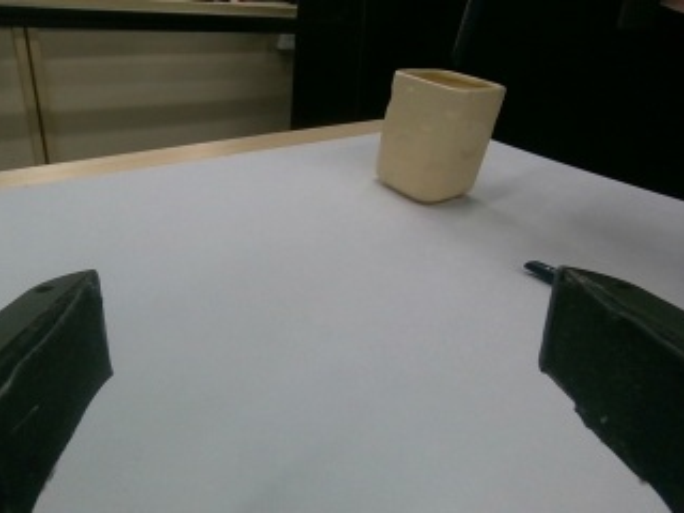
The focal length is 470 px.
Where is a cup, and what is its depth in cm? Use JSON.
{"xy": [445, 101], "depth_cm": 39.1}
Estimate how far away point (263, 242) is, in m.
0.350
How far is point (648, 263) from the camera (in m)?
0.384
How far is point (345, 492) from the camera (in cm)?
18.6
